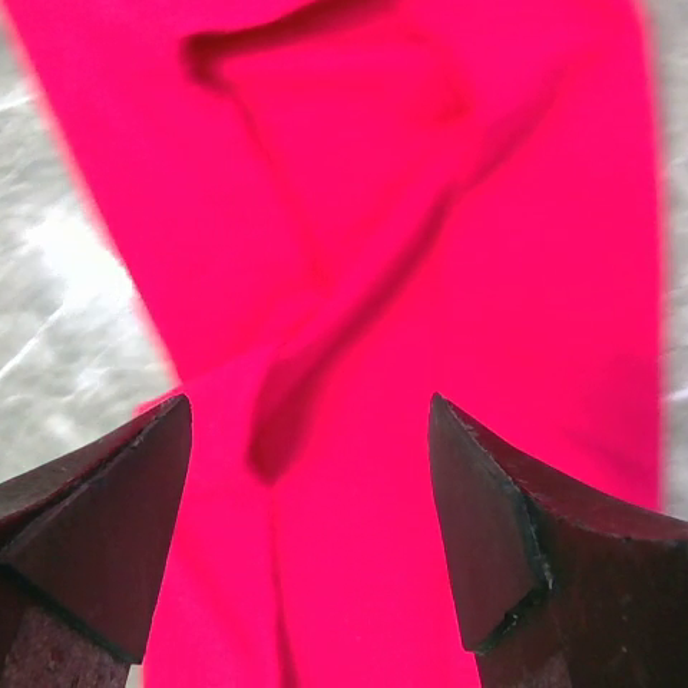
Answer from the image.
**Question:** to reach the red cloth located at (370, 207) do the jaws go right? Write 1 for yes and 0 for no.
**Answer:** 1

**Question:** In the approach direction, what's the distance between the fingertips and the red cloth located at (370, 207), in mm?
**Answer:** Approx. 133 millimeters.

